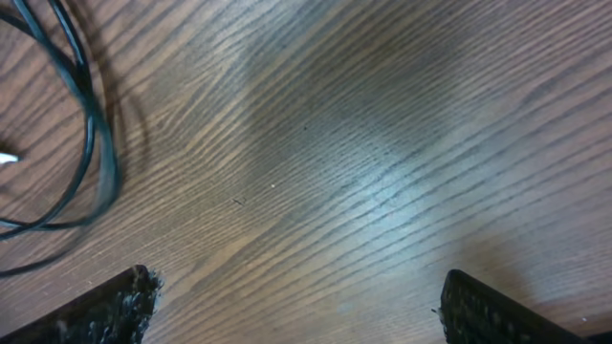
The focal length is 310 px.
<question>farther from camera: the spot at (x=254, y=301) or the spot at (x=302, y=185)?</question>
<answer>the spot at (x=254, y=301)</answer>
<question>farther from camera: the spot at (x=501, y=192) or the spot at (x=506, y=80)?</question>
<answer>the spot at (x=501, y=192)</answer>
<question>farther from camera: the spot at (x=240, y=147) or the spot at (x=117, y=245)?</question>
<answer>the spot at (x=117, y=245)</answer>
